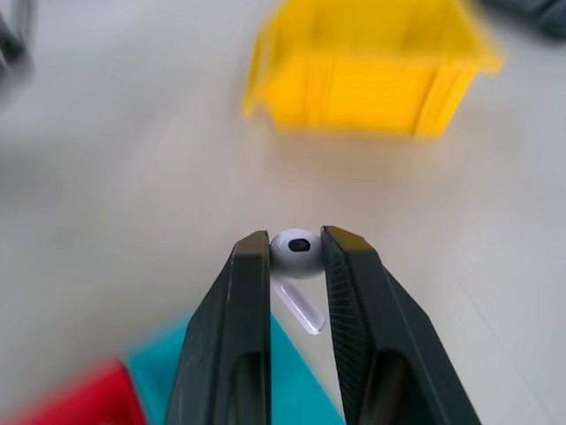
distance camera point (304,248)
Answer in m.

Estimated at 0.101 meters.

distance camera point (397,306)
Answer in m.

Estimated at 0.064 meters.

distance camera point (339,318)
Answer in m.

Estimated at 0.077 meters.

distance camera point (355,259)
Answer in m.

Estimated at 0.074 meters.

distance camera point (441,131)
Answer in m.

Estimated at 0.299 meters.

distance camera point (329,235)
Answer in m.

Estimated at 0.090 meters.

